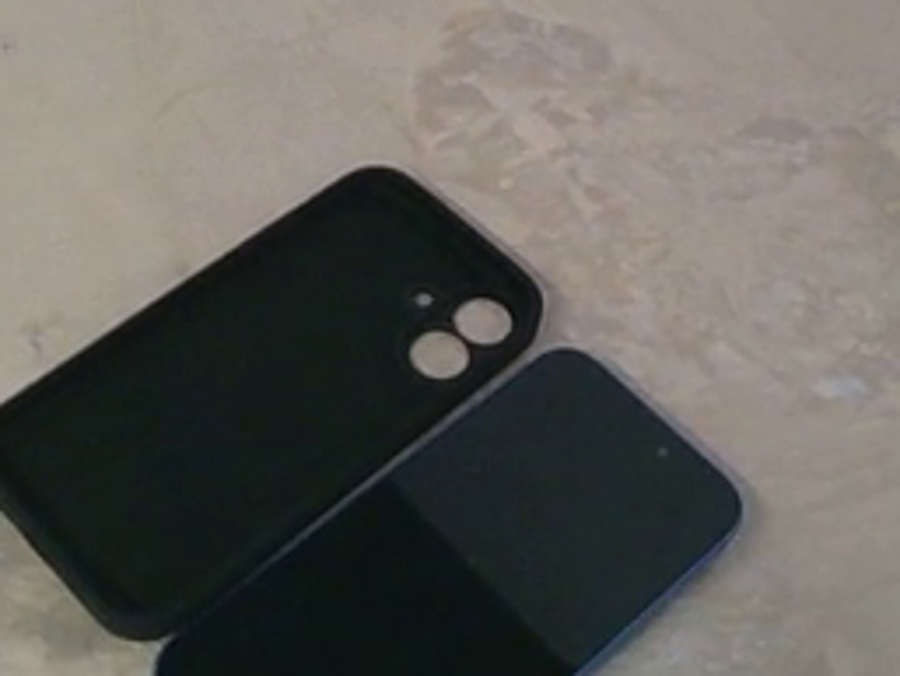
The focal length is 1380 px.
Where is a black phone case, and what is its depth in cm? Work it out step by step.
Position in the image: (232, 411)
Endpoints: (42, 552), (473, 228)
Size in the image = sqrt((473 - 42)**2 + (552 - 228)**2) = 539 px
Real size ~ 15.2 cm
Distance from the camera = focal length * real size / size in the image = 1380 * 15.2 / 539 = 38.9 cm
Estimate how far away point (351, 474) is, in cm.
35.8
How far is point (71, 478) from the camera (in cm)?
35.0
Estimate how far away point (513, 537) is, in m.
0.35
